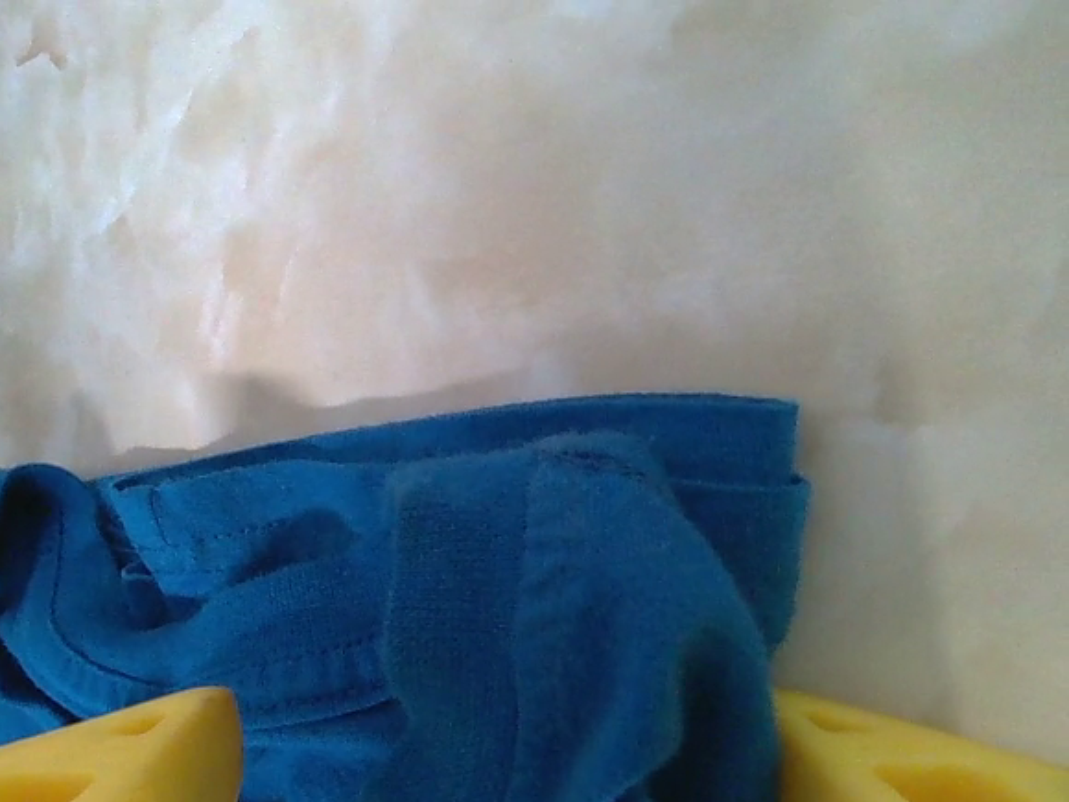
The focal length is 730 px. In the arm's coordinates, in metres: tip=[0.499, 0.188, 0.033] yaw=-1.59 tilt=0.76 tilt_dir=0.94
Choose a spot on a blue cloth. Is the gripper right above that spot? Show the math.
Blue cloth: at (493, 627)
Where the gripper would land: (484, 724)
Gap right in the picture ~ 0.011 m
Gap up in the picture ~ 0.017 m
Picture right, in the arm's axes = (cos(yaw), sin(yaw)) = (cos(-1.59), sin(-1.59)) = (-0.019, -1.000)
Picture up, in the arm's axes = (-sin(yaw), cos(yaw)) = (1.000, -0.019)
Move = gap right * picture right + gap up * picture up = 0.011 * (-0.019, -1.000) + 0.017 * (1.000, -0.019) = (0.017, -0.011) m
Target = tip + move = (0.499, 0.188) + (0.017, -0.011) = (0.516, 0.177) m
Distance to move = sqrt(0.017**2 + (-0.011)**2) = 0.02025 m
Lined up (within 0.02 m)? 0.02025 >= 0.02, so no
